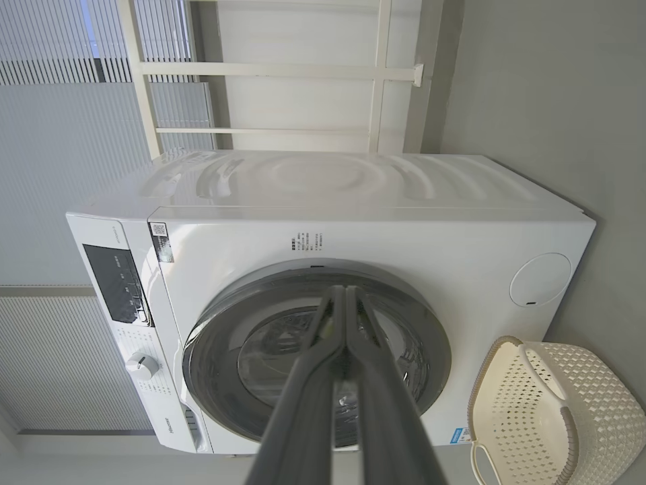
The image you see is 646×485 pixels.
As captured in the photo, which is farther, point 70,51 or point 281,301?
point 70,51

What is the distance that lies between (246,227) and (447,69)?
94.2 centimetres

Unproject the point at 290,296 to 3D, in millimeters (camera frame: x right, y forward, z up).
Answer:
(-46, 474, -77)

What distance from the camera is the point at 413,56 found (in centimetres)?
108.5

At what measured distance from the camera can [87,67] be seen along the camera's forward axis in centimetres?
116.1

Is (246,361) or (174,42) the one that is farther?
(174,42)

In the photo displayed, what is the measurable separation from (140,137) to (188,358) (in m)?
1.044

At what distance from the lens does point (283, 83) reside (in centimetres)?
108.8

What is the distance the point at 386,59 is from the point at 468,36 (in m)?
0.256

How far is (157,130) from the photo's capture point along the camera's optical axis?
1076 mm

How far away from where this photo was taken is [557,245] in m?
0.480

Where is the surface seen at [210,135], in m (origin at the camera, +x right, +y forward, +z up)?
(-0.394, 1.176, 0.378)

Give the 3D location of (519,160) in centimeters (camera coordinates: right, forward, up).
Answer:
(42.9, 70.1, 17.8)

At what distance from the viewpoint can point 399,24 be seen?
1060 millimetres

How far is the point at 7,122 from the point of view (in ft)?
4.085

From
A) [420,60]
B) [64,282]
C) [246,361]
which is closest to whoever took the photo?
[246,361]

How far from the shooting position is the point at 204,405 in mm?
580

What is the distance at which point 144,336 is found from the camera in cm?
56.1

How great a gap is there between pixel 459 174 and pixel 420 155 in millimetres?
135

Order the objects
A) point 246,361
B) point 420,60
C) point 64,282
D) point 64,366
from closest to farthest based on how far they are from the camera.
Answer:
point 246,361
point 420,60
point 64,282
point 64,366

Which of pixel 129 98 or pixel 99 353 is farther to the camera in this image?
pixel 99 353

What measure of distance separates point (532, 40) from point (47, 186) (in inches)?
67.98

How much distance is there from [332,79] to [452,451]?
127.0 centimetres
